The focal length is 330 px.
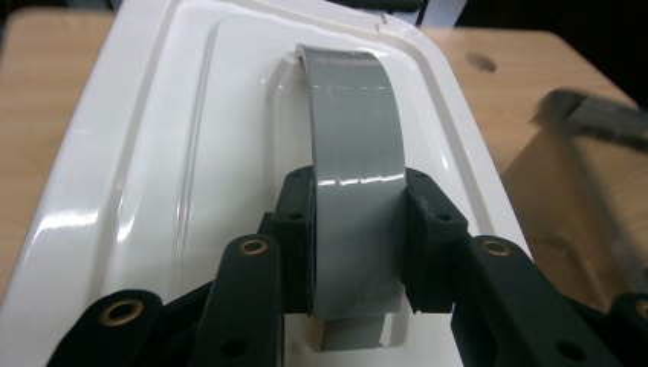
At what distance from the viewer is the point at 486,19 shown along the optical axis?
1381mm

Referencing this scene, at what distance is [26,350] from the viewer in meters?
0.078

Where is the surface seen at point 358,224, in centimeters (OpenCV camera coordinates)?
(0.9, 1.1, 8.9)

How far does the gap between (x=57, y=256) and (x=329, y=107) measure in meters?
0.084

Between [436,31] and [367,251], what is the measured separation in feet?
1.705

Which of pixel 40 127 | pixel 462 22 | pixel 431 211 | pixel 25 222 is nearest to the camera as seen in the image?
pixel 431 211

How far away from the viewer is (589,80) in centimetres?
53.5

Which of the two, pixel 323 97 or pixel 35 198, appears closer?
pixel 323 97

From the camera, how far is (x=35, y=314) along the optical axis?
8.1 centimetres

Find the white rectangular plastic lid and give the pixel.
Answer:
(155, 170)

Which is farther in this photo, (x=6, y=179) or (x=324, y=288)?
(x=6, y=179)

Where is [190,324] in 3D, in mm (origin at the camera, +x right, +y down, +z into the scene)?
(-27, 28, 66)

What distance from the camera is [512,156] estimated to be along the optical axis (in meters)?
0.376

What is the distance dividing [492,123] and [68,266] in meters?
0.430

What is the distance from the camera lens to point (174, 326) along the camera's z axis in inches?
2.50

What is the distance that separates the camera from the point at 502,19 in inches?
51.64

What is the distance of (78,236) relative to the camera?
0.091m
